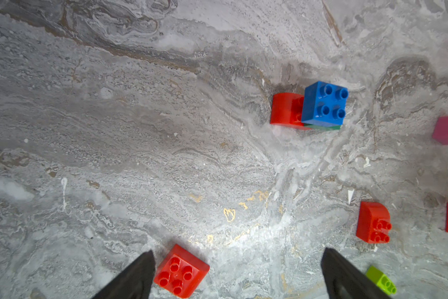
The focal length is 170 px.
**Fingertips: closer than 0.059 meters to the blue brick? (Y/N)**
N.

